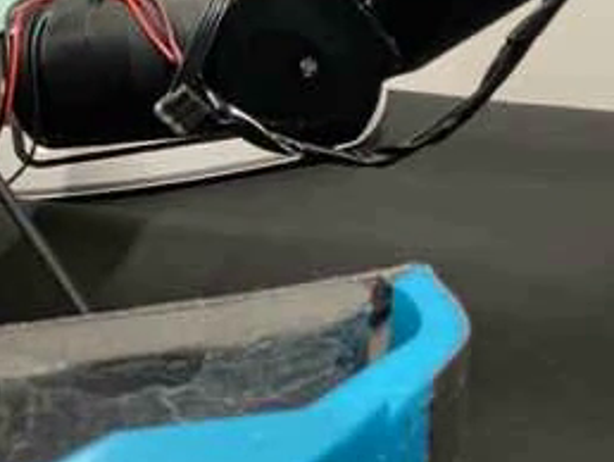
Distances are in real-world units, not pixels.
Pixel x=512, y=420 and pixel x=586, y=456 are 0.03 metres apart.
From the lens, pixel x=186, y=270 is about 0.56 metres away.
Seen from the camera, pixel x=491, y=356 lies at a depth of 0.49 metres.
The straight-line distance between pixel x=422, y=208 and pixel x=186, y=270 is 0.15 metres.
Pixel x=72, y=175 is at a depth of 0.64 metres.
